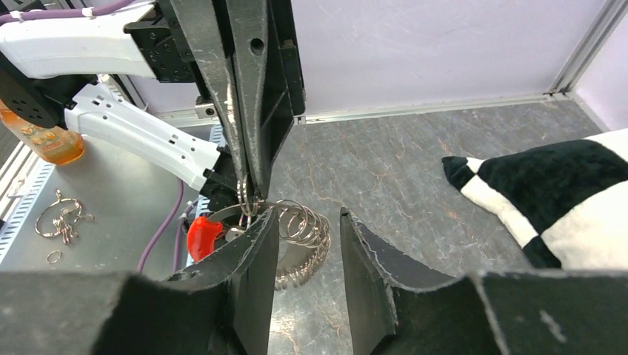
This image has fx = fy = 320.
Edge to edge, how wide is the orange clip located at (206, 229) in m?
0.017
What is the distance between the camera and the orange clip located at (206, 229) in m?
0.191
